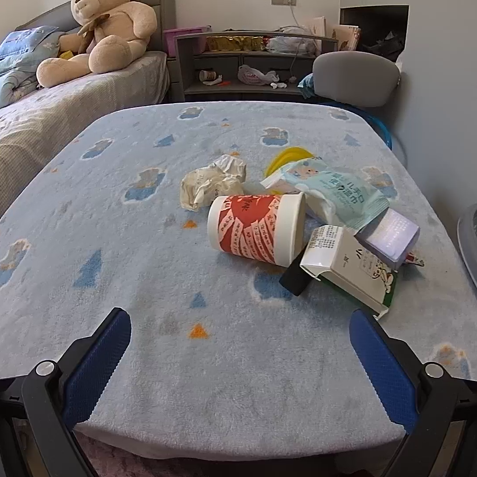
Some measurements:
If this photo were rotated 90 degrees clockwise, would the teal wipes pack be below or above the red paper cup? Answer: Below
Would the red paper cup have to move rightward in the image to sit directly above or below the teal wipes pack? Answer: Yes
